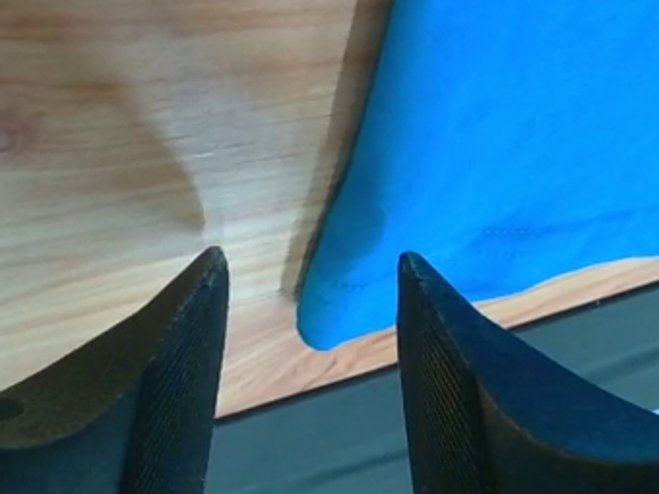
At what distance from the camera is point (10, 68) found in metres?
0.11

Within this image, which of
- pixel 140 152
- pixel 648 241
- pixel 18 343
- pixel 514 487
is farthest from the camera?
pixel 648 241

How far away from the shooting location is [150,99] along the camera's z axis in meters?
0.12

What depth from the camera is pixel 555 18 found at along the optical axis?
0.14m

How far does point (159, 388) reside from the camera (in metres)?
0.09

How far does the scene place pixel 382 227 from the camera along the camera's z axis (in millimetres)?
157

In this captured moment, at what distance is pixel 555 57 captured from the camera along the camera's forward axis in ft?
0.48

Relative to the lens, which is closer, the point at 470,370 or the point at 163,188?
the point at 470,370

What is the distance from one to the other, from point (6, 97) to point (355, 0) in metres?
0.06

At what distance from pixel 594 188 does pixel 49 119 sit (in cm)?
13.1

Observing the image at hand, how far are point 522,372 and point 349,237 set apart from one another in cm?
7.5

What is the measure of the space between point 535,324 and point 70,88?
0.603ft

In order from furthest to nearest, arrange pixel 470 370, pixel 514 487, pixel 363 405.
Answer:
pixel 363 405
pixel 470 370
pixel 514 487

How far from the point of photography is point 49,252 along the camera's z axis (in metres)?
0.14

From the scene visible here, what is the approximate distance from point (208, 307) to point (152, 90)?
36mm

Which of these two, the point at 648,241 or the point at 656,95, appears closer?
the point at 656,95

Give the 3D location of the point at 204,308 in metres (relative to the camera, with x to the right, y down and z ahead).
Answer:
(-0.019, 0.009, 0.117)

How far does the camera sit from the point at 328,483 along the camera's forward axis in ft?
0.90

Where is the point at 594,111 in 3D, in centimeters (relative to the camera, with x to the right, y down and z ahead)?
(5.8, -3.0, 16.5)

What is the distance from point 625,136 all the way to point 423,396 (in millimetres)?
98

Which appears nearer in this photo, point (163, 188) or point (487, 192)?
point (163, 188)

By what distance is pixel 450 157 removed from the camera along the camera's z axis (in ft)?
0.49

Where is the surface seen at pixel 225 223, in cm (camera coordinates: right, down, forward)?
(-2.1, -0.5, 15.3)
